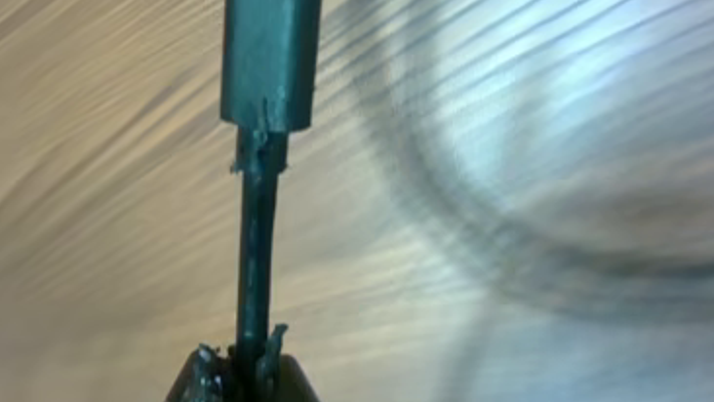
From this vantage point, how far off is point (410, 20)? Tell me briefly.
From the lens, point (410, 20) is about 11.3 inches away.
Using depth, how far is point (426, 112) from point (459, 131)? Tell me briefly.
Measured in 3D, the distance from point (426, 112) to point (459, 131) is 0.7 inches.
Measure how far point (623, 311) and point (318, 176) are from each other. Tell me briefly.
The straight-line distance between point (623, 311) and point (318, 176) is 5.5 inches.
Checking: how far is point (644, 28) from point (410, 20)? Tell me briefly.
The 3D distance between point (644, 28) and point (410, 20) comes to 3.6 inches.
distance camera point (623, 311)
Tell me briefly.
Along the camera's viewing axis, point (623, 311) is 10.9 inches out.
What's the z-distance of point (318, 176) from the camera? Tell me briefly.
The estimated depth of point (318, 176) from the camera is 12.3 inches.
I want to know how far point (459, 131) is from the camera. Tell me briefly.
Point (459, 131) has a depth from the camera of 11.3 inches.
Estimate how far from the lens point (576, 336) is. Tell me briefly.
The range from the camera to point (576, 336) is 11.1 inches.
